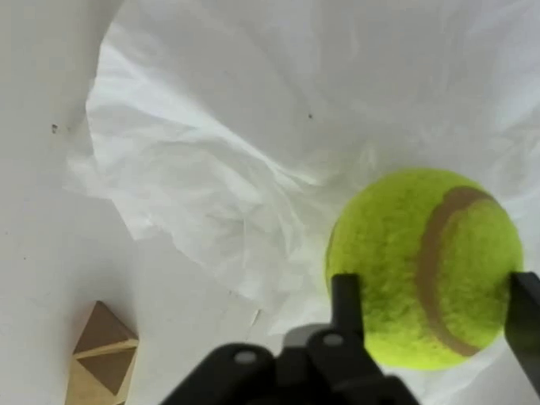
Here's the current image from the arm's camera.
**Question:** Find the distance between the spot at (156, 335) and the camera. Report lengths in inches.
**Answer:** around 10.3 in

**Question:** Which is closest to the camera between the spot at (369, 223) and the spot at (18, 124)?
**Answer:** the spot at (369, 223)

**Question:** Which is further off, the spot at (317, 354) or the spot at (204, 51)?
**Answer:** the spot at (204, 51)

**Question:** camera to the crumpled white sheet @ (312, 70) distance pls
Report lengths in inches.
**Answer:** around 8.3 in

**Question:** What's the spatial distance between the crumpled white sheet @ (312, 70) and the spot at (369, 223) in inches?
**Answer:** around 2.8 in

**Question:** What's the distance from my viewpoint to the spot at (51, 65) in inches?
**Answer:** around 8.8 in

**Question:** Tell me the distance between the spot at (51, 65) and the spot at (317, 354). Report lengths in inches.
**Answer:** around 6.3 in

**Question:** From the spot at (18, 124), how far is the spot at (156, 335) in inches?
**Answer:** around 4.0 in

